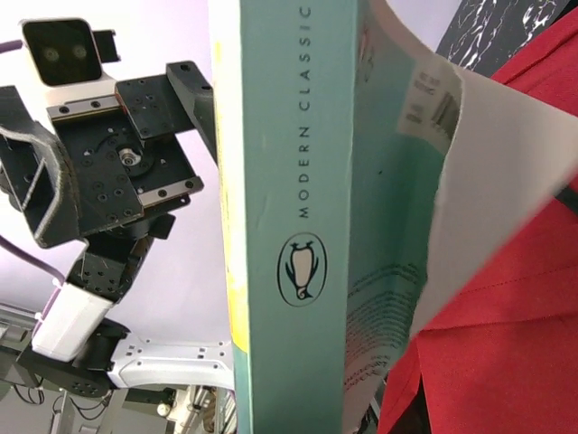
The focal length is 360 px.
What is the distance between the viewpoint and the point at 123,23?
0.564 m
